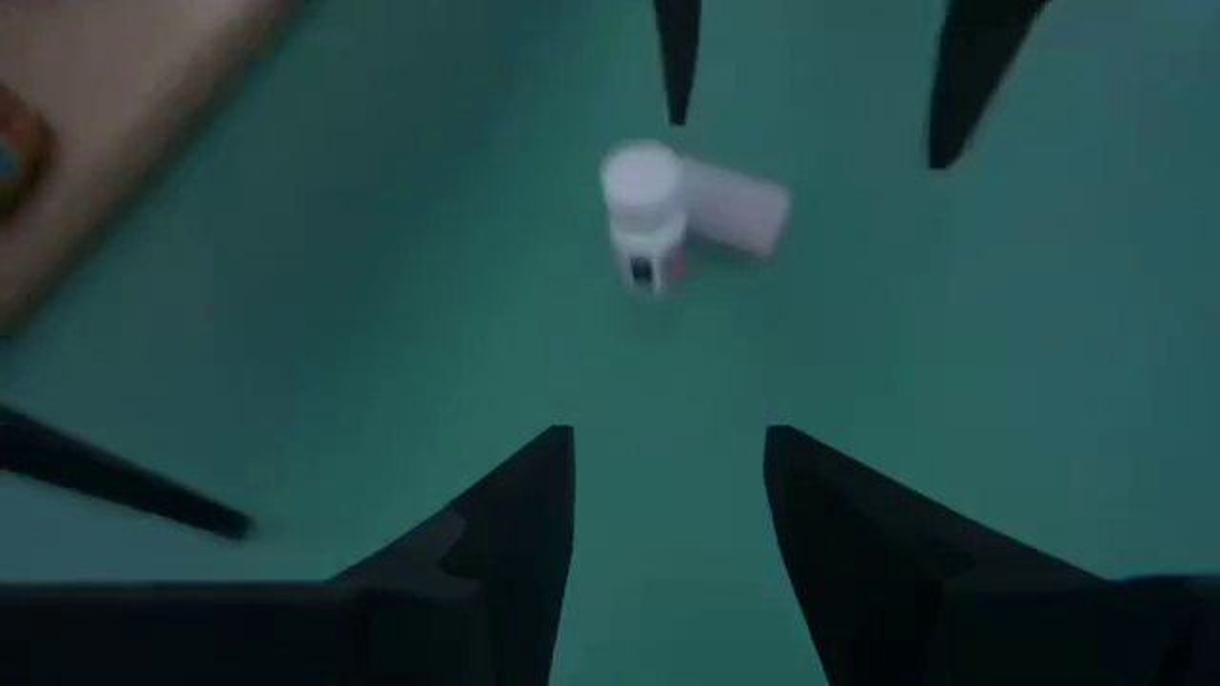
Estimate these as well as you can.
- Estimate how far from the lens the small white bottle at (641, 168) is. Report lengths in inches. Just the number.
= 10.3
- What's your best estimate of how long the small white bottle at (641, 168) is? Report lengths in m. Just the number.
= 0.074
